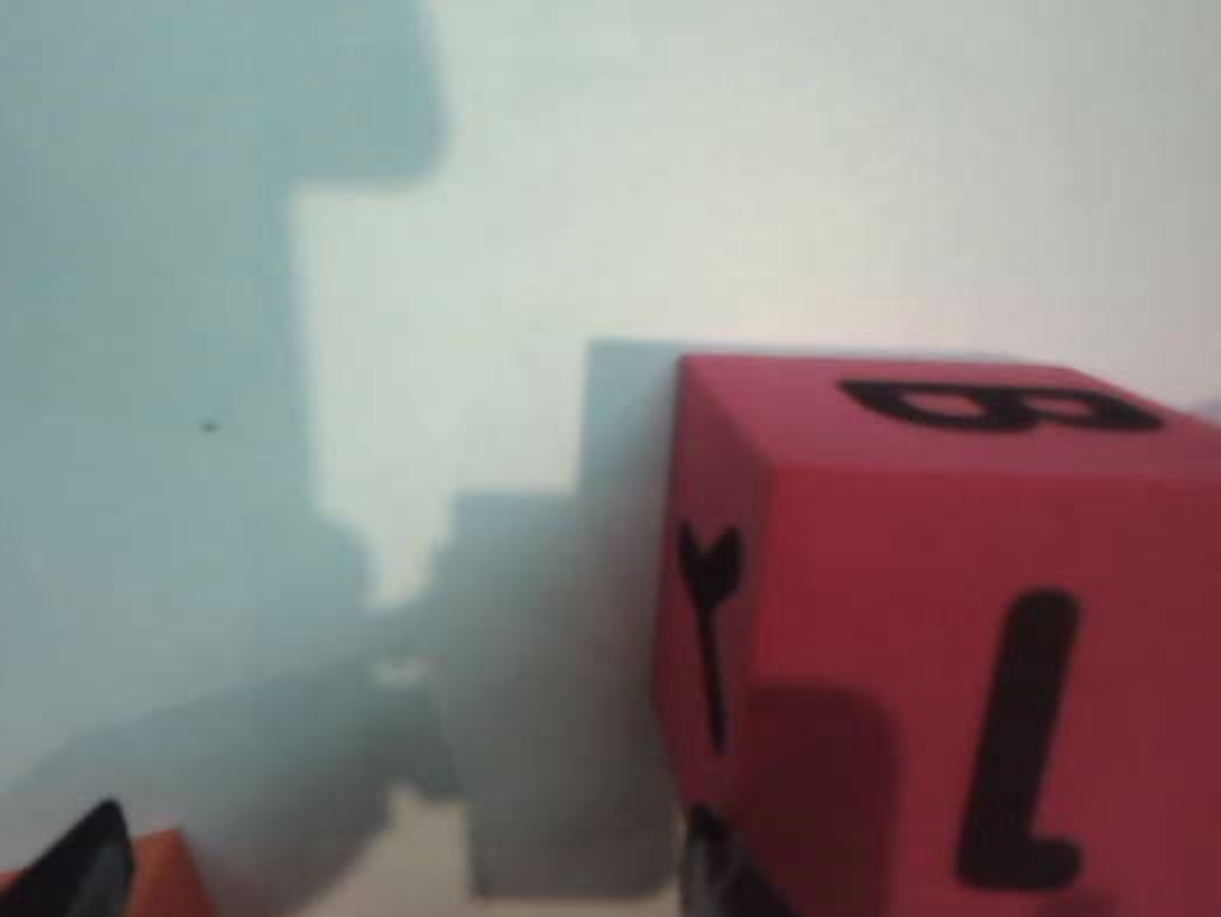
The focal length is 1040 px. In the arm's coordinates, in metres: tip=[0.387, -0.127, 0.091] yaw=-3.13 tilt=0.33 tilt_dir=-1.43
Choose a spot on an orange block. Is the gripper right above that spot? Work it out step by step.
Orange block: pixel (169, 913)
Spot straight below the gripper: (459, 613)
Offset right in the picture: about -0.039 m
Offset up in the picture: about -0.043 m
Picture right, in the arm's axes = (cos(yaw), sin(yaw)) = (cos(-3.13), sin(-3.13)) = (-1.000, -0.012)
Picture up, in the arm's axes = (-sin(yaw), cos(yaw)) = (0.012, -1.000)
Move = offset right * picture right + offset up * picture up = -0.039 * (-1.000, -0.012) + (-0.043) * (0.012, -1.000) = (0.038, 0.043) m
Target = tip + move = (0.387, -0.127) + (0.038, 0.043) = (0.425, -0.084) m
Distance to move = sqrt(0.038^2 + 0.043^2) = 0.057 m
Lined up (within 0.02 m)? 0.057 >= 0.02, so no
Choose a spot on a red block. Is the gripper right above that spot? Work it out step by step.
Red block: pixel (936, 683)
Spot straight below the gripper: (459, 613)
Offset right in the picture: about 0.048 m
Offset up in the picture: about 0.014 m, ignoring height (the point only appears below the landing spot because of the viewpoint)
Picture right, in the arm's axes = (cos(yaw), sin(yaw)) = (cos(-3.13), sin(-3.13)) = (-1.000, -0.012)
Picture up, in the arm's axes = (-sin(yaw), cos(yaw)) = (0.012, -1.000)
Move = offset right * picture right + offset up * picture up = 0.048 * (-1.000, -0.012) + 0.014 * (0.012, -1.000) = (-0.048, -0.015) m
Target = tip + move = (0.387, -0.127) + (-0.048, -0.015) = (0.339, -0.142) m
Distance to move = sqrt((-0.048)^2 + (-0.015)^2) = 0.050 m
Lined up (within 0.02 m)? 0.050 >= 0.02, so no
